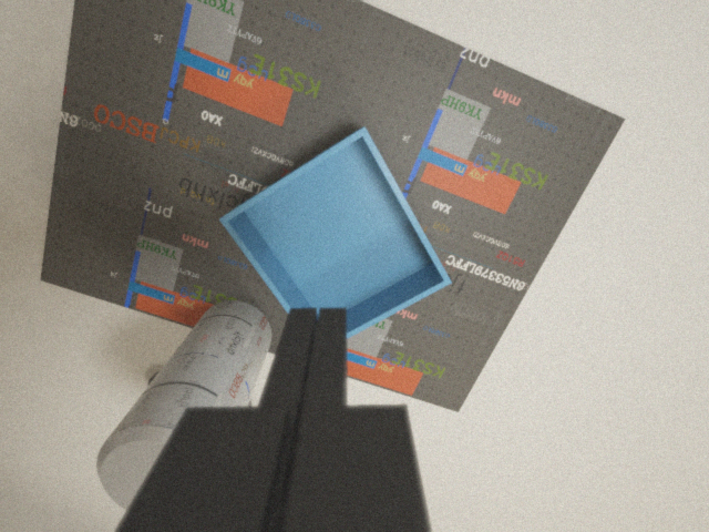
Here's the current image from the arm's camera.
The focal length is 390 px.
From where the picture was taken, the can at (x=184, y=381) is about 19 centimetres away.
Of the tray at (x=339, y=237) and pixel (x=532, y=442), the one in front from the camera's view is the tray at (x=339, y=237).
Of pixel (x=16, y=166) and pixel (x=470, y=459), the one sitting further away is pixel (x=470, y=459).
Measured in 3D, the distance from pixel (x=490, y=294) to pixel (x=16, y=166) is 33 centimetres.
Pixel (x=113, y=415) lies at roughly 32 centimetres from the camera.
The estimated depth of pixel (x=548, y=29) from the camera is 23 centimetres.
The camera sees pixel (x=490, y=294) at a depth of 29 centimetres.
